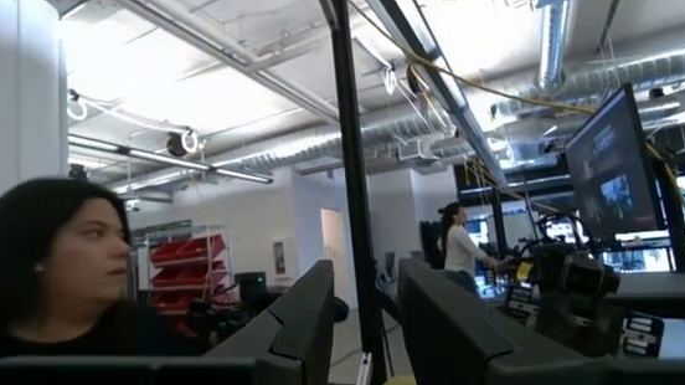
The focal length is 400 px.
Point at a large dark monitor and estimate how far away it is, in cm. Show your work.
Pixel: (609, 160)
Edge pixels: (598, 111), (625, 232)
Span in the image = √((625 − 598)² + (232 − 111)²) = 124 px
Real span ≈ 36.0 cm
Depth = focal length × real span / span in the image = 400 × 36.0 / 124 = 116.1 cm
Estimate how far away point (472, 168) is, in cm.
552.0
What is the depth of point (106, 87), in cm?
372.4
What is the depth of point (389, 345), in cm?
84.4
